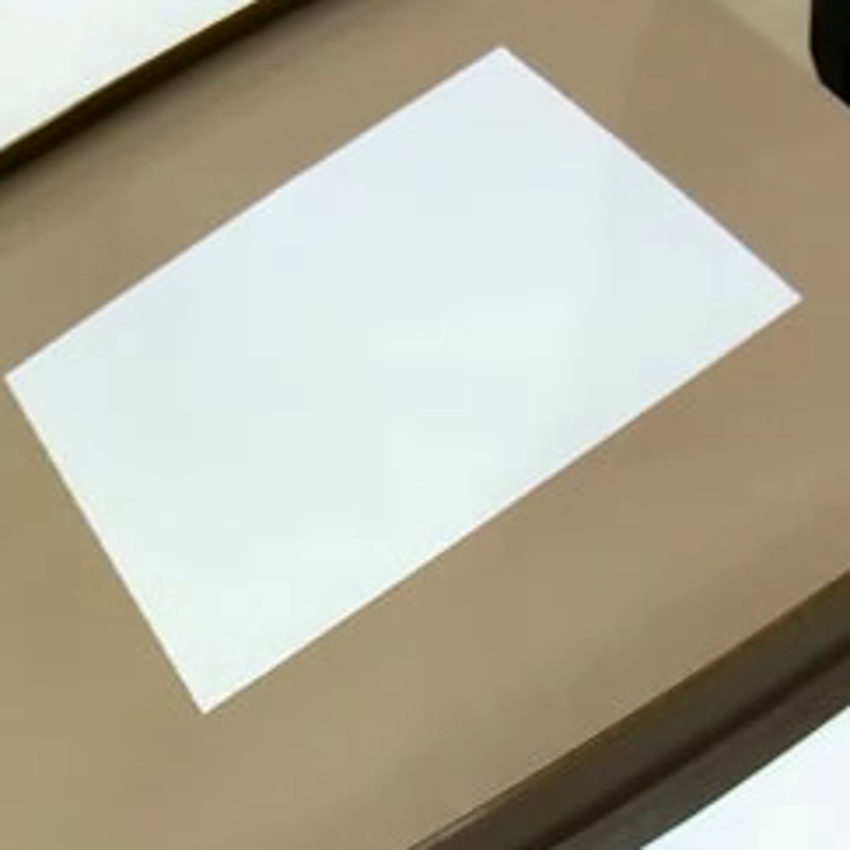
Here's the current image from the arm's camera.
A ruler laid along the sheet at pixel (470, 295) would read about 0.29 m.
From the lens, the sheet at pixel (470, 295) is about 0.53 m away.
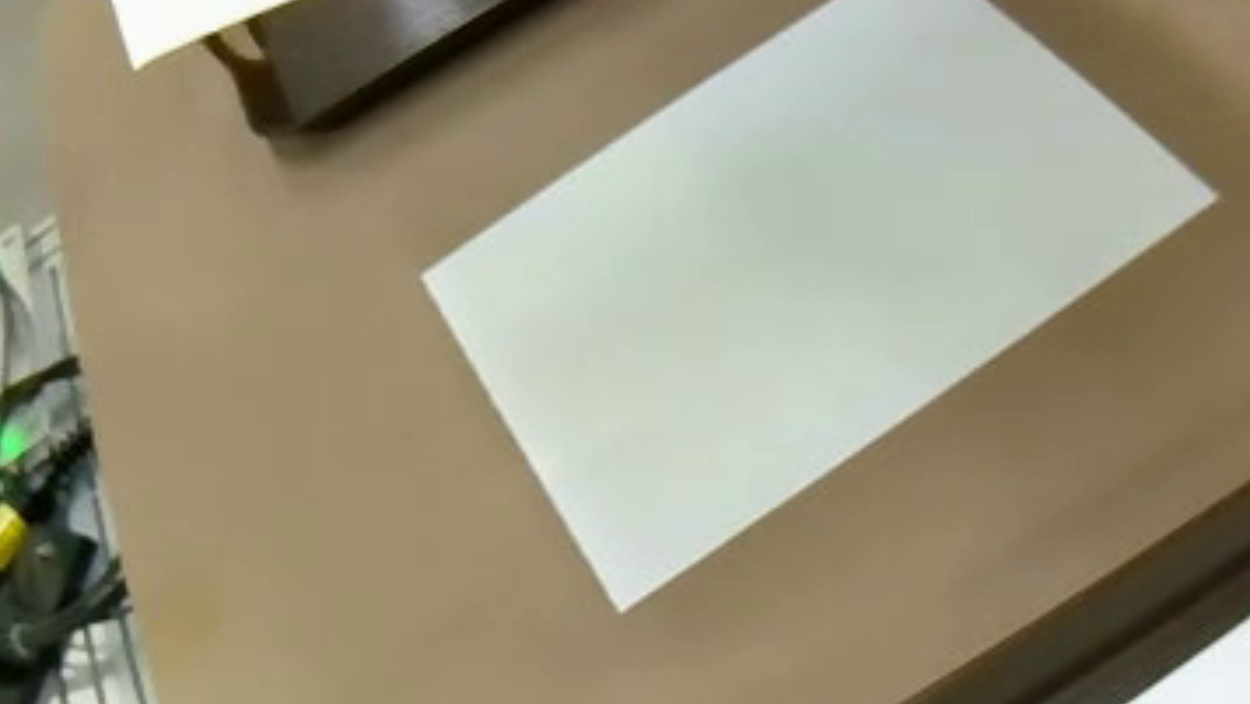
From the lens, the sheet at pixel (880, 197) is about 0.53 m away.
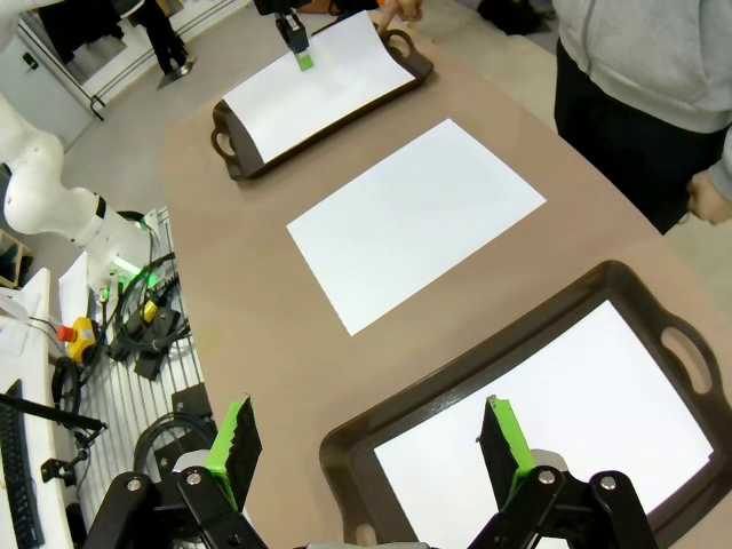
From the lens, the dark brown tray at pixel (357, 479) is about 0.40 m away.
